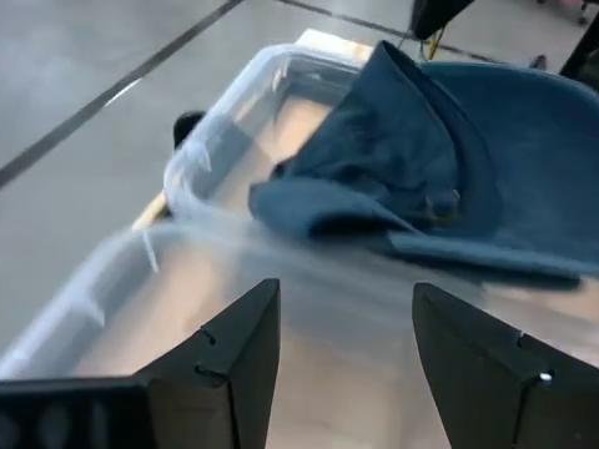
Q: the spot at (310, 70) or the spot at (117, 140) nearer to camera
A: spot at (310, 70)
Q: What distance separates the spot at (267, 412) from the camera? [millimeters] Roughly is fine. Digits only.
A: 90
Q: Compute the depth of the spot at (207, 39) in camera coordinates. [millimeters] Roughly is fine. Digits only.
A: 2304
Q: Please determine whether the spot at (255, 292) is closer to the camera than the spot at (345, 415). Yes or no?
A: Yes.
Q: distance camera the spot at (14, 301)
[millimeters] Roughly is fine. Digits only.
A: 1237
Q: How far is it from the spot at (267, 412) over to the spot at (14, 301)? [millimeters] Roughly is fine. Digits only.
A: 1441
Q: How far is it from the spot at (117, 140) over to the spot at (345, 415)? [millimeters] Roughly is fine. Digits only.
A: 1712
